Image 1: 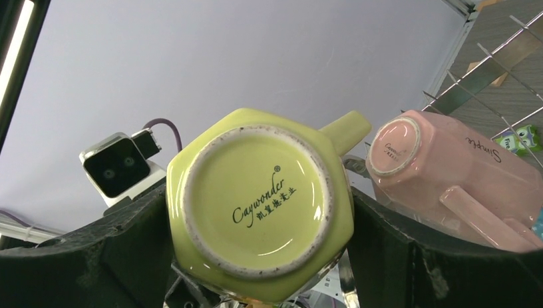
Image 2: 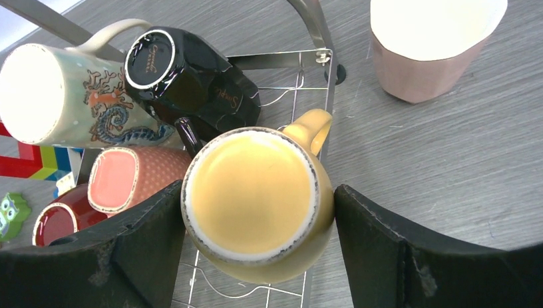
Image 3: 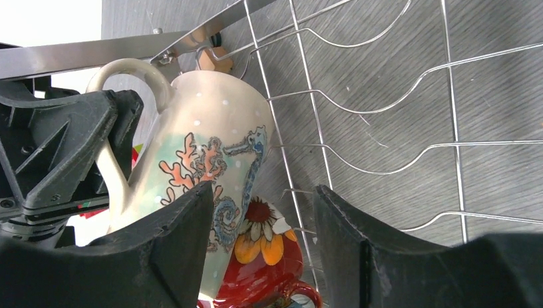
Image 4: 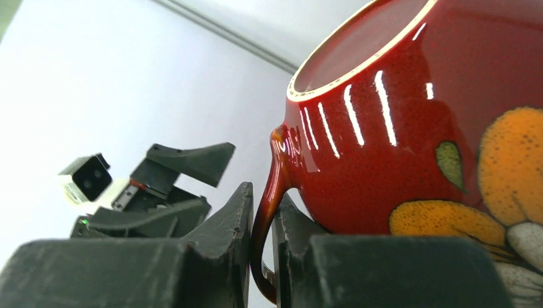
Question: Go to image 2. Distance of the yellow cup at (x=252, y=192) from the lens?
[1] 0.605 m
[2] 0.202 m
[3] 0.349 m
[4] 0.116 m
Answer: [4] 0.116 m

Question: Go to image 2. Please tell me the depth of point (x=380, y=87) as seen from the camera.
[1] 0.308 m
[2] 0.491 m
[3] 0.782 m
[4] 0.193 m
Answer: [1] 0.308 m

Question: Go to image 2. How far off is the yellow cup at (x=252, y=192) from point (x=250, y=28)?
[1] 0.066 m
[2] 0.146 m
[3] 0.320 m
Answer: [3] 0.320 m

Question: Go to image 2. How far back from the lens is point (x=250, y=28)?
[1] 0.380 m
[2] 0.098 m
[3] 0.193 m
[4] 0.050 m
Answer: [1] 0.380 m

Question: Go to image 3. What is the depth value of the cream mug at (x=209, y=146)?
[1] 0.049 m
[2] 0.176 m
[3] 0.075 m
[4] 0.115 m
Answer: [2] 0.176 m

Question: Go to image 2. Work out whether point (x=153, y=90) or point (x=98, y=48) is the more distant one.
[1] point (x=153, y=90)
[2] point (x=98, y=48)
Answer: [2] point (x=98, y=48)

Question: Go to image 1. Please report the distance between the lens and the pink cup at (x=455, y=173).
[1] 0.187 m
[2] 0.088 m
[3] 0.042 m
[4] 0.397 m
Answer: [1] 0.187 m

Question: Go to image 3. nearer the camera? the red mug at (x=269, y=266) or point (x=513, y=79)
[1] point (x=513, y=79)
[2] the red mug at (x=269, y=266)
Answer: [1] point (x=513, y=79)

